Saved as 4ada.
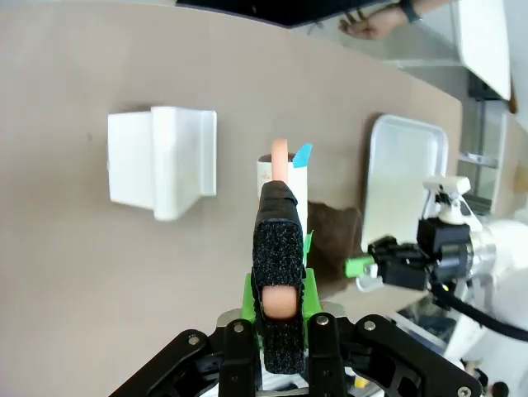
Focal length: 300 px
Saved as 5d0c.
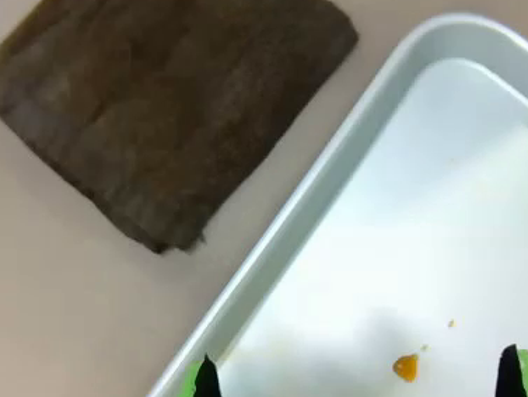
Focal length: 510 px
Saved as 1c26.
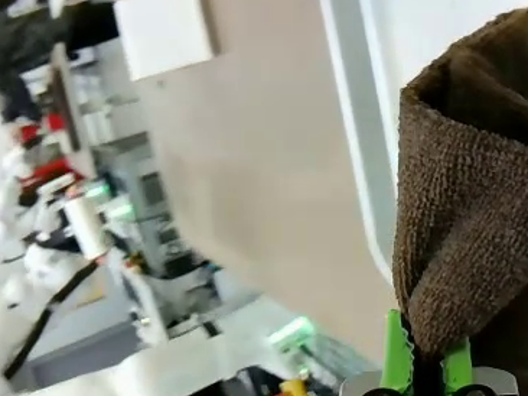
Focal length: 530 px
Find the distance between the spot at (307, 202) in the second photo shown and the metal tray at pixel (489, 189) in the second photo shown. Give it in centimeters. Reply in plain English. Looks like 10 cm.
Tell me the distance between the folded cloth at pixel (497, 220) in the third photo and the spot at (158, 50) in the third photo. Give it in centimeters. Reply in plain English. Around 60 cm, point to point.
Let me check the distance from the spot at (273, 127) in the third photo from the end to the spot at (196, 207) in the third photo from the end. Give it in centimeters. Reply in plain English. Around 16 cm, point to point.
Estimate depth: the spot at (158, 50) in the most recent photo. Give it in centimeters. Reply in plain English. Depth: 65 cm.
